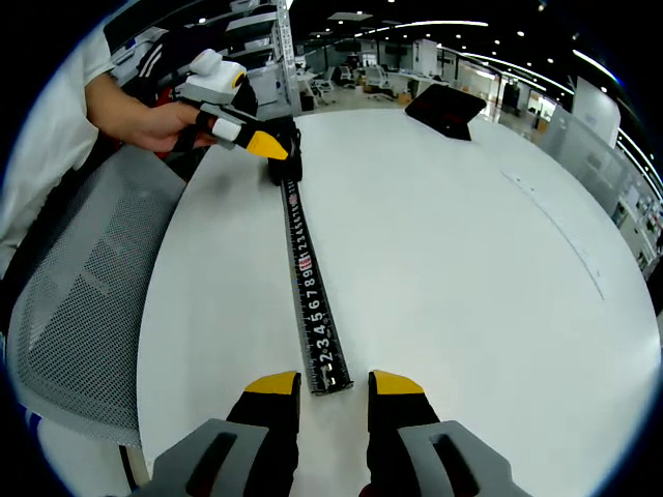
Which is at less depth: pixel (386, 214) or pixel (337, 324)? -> Pixel (337, 324)
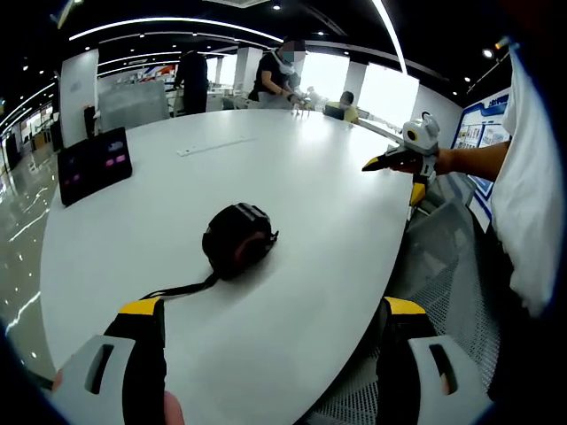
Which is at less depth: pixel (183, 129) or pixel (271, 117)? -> Pixel (183, 129)
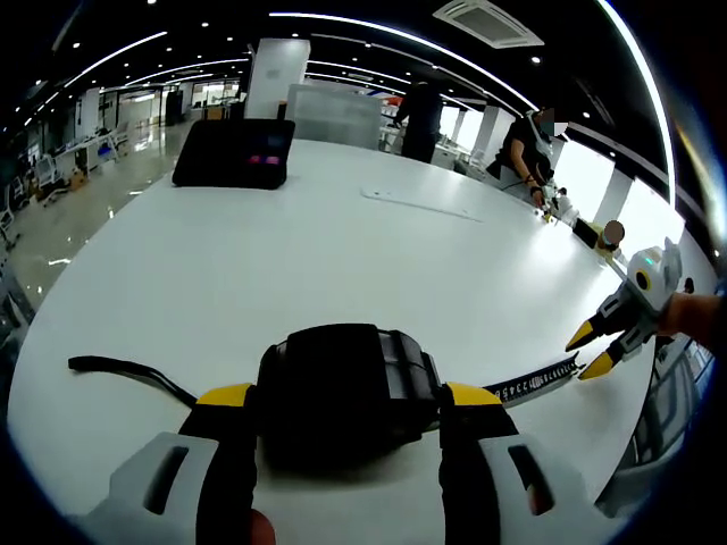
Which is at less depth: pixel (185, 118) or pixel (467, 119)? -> Pixel (185, 118)
